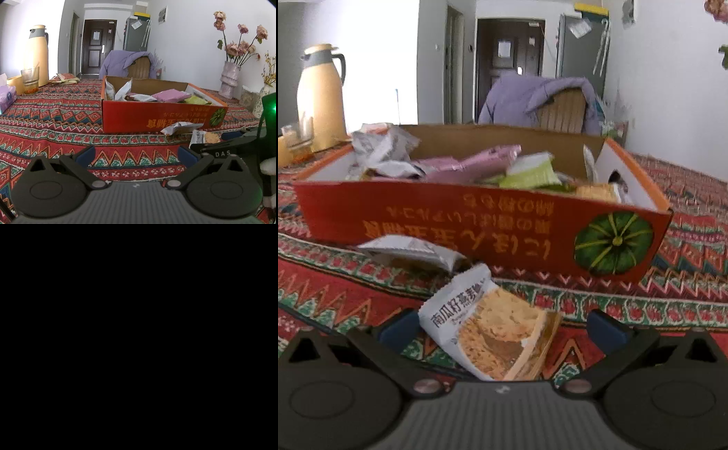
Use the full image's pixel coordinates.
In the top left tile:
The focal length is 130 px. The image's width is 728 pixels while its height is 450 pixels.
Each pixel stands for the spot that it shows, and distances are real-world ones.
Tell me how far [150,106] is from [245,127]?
0.390 metres

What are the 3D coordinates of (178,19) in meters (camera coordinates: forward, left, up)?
(1.386, -0.584, 1.344)

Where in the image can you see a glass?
(31, 79)

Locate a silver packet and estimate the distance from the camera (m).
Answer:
(179, 128), 0.225 m

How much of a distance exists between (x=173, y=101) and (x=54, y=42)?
2782 mm

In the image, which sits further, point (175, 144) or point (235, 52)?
point (235, 52)

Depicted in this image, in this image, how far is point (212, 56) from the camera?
3.102 feet

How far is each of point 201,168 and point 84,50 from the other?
490.9 centimetres

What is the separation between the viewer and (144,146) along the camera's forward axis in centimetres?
22.6

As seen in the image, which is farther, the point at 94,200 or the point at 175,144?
the point at 175,144

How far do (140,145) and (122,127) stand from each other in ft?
0.160

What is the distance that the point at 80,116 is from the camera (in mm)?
292

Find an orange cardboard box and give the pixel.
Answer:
[155, 115]

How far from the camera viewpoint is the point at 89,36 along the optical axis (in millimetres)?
3730

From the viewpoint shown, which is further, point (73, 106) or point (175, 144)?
point (73, 106)

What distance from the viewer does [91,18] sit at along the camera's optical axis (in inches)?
133.21

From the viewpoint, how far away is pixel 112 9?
3.285 meters

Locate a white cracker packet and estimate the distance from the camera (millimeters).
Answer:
[205, 137], 233 millimeters

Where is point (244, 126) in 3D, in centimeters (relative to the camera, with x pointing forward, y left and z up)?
(34.7, -39.3, -4.1)

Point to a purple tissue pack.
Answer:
(6, 99)

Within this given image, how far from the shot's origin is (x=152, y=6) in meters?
2.288

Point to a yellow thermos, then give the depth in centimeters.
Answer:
(38,55), 41.3 centimeters

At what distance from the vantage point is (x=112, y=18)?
11.637 ft
